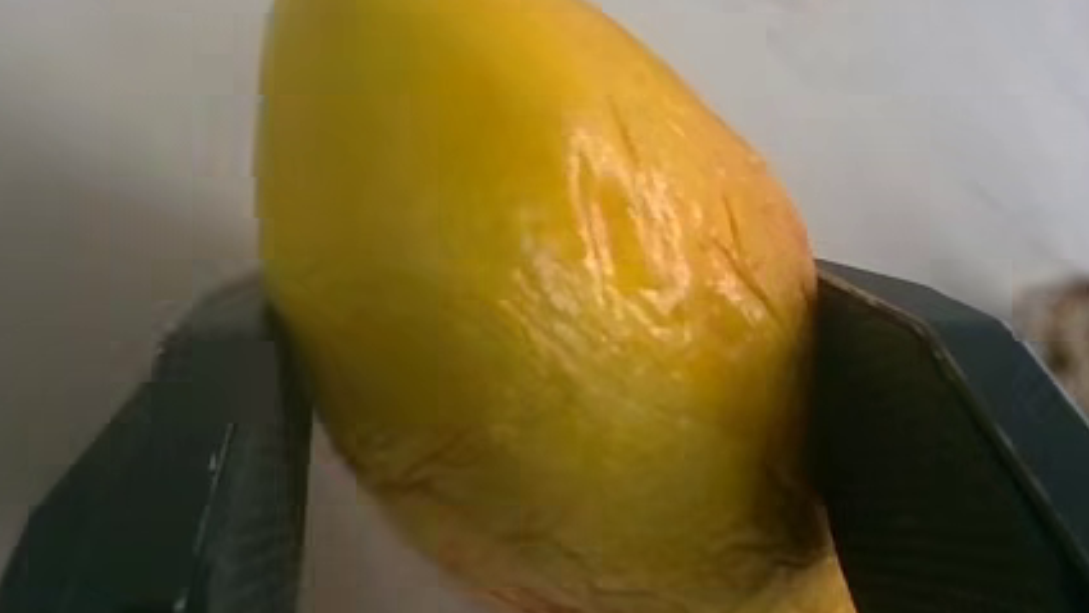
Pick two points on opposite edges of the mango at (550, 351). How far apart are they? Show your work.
Real size ≈ 4.1 cm
Edges: (317, 398), (814, 299)
Size in the image = sqrt((814 - 317)^2 + (398 - 299)^2) = 507 px
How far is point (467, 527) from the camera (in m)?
0.076
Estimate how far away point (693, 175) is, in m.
0.077
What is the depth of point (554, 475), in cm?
7.1
